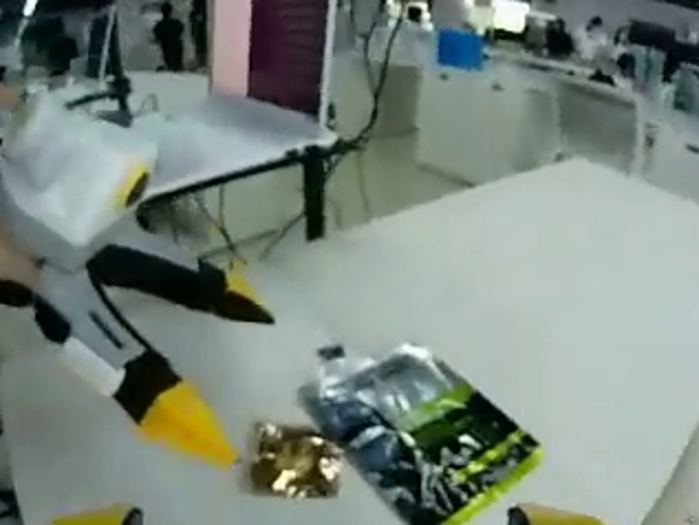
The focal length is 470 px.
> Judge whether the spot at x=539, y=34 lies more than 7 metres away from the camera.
No
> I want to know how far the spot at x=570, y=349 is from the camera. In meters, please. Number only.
0.399
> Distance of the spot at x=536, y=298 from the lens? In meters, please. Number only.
0.474
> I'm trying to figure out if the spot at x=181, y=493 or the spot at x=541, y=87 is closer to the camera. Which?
spot at x=181, y=493
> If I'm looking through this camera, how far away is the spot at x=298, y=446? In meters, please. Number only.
0.304
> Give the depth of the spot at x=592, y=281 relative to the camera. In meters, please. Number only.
0.512
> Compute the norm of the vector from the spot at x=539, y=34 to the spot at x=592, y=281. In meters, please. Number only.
5.350
